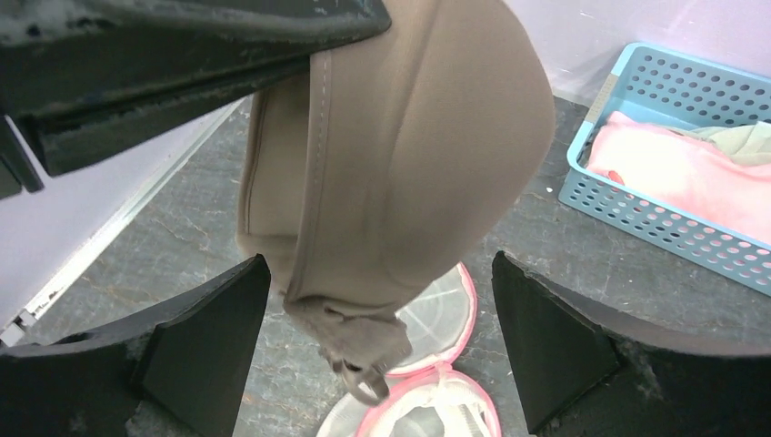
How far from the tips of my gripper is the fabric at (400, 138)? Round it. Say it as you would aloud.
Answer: six centimetres
